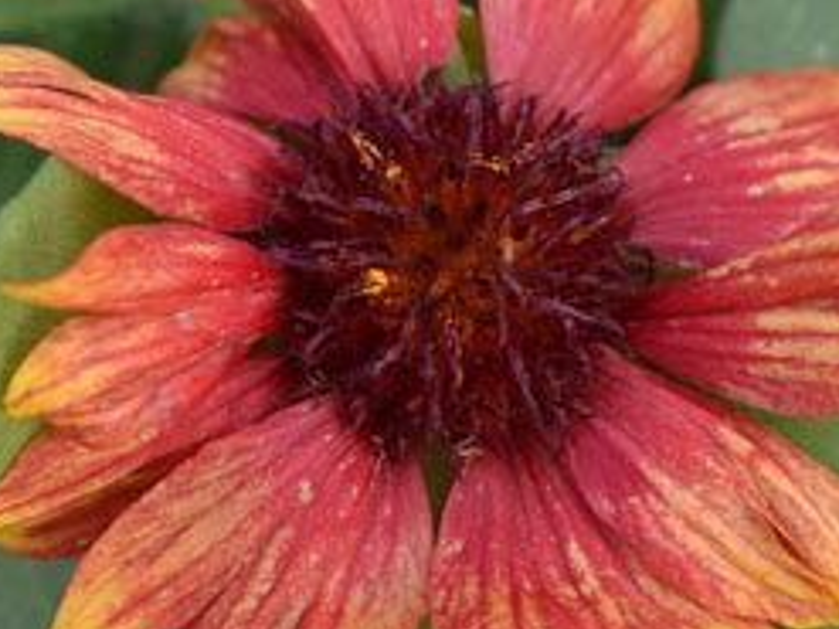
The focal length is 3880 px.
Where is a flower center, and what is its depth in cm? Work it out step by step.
Pixel: (450, 266)
Endpoints: (358, 100), (548, 436)
Apparent size = sqrt((548 - 358)^2 + (436 - 100)^2) = 386 px
Actual size ≈ 2.4 cm
Depth = focal length * actual size / apparent size = 3880 * 2.4 / 386 = 24.1 cm
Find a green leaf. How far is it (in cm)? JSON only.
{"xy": [5, 321], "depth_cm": 21.9}
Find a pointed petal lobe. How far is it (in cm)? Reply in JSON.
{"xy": [113, 134], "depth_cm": 22.4}
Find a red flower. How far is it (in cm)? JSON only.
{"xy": [456, 311], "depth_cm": 23.9}
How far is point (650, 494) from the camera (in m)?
0.23
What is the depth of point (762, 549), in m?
0.23
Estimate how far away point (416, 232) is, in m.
0.24
